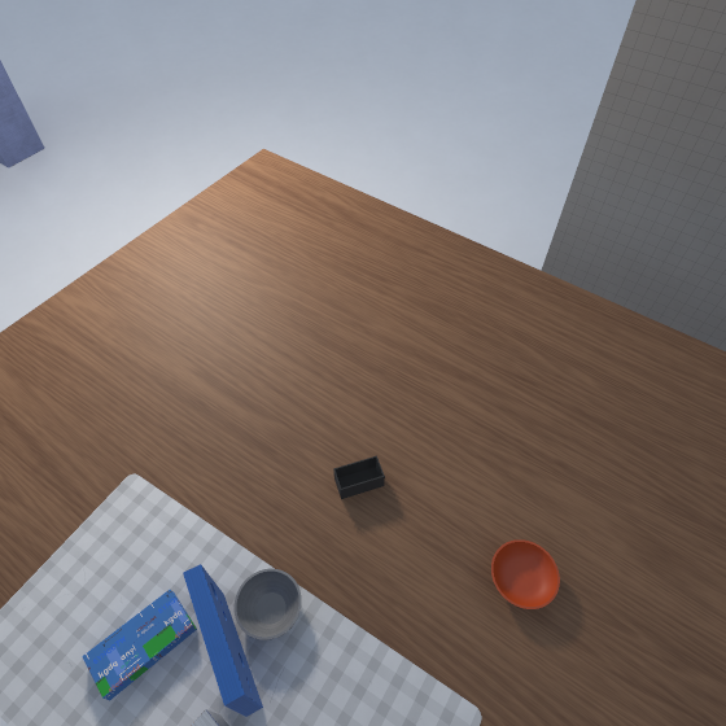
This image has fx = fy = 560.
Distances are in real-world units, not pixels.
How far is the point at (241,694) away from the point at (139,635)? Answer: Around 21.0 cm.
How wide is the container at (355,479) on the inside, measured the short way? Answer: Around 3.3 cm.
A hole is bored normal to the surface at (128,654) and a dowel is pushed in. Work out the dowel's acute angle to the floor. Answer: Around 90°.
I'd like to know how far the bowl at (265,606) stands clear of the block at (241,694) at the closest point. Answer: Around 0.7 cm.
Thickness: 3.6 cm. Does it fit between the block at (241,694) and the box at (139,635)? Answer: No.
